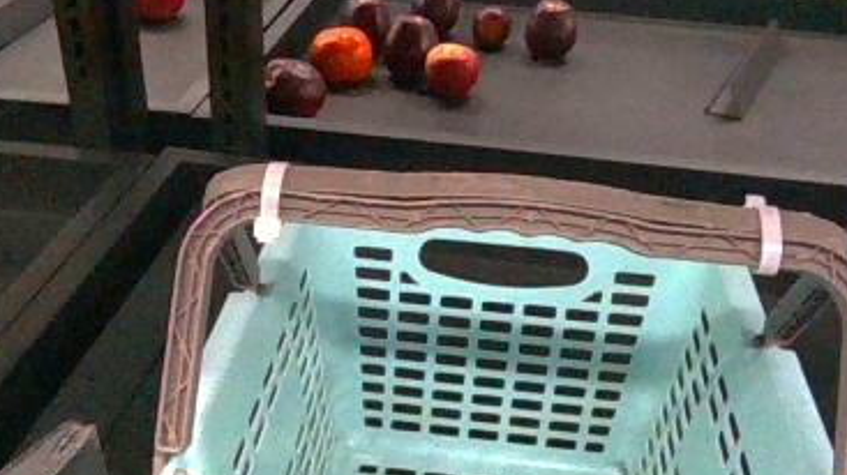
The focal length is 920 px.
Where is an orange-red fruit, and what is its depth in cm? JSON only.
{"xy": [340, 51], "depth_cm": 128.8}
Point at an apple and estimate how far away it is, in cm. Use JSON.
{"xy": [453, 68], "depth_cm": 125.7}
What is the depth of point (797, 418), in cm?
41.1
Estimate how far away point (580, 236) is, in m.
0.360
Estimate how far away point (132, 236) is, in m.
0.808
